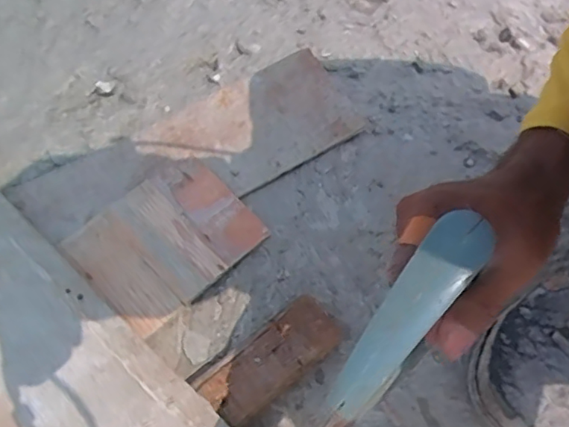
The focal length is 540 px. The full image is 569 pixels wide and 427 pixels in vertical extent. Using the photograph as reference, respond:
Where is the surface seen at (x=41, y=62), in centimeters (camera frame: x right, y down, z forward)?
(-29.3, -18.2, 65.5)

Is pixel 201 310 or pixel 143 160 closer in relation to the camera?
pixel 201 310

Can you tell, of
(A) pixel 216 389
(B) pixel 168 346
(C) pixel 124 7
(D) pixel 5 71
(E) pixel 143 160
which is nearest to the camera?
(A) pixel 216 389

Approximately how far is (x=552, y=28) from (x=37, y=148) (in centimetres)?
65.6

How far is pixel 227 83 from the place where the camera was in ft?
2.086

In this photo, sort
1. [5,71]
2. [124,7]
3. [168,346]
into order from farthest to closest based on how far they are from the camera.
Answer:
1. [124,7]
2. [5,71]
3. [168,346]

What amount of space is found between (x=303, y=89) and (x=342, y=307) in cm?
25.5

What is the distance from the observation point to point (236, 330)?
490mm

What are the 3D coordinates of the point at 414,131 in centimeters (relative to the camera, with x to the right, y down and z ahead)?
(14.9, -9.4, 62.2)

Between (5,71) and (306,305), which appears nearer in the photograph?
(306,305)

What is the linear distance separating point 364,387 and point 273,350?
192mm

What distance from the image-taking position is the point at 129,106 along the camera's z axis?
0.620 m

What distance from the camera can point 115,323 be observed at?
17.33 inches

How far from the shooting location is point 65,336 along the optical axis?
1.423 ft

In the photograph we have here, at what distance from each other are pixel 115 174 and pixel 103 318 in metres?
0.173

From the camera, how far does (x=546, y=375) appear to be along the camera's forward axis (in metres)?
0.432

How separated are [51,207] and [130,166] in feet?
0.290

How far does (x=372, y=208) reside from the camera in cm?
56.3

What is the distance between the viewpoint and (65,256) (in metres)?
0.485

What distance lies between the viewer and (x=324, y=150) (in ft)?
1.949

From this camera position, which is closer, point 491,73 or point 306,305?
point 306,305

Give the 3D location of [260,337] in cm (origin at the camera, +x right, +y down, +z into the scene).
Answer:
(-2.0, 10.2, 44.9)

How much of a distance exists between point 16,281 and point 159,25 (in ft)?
1.265
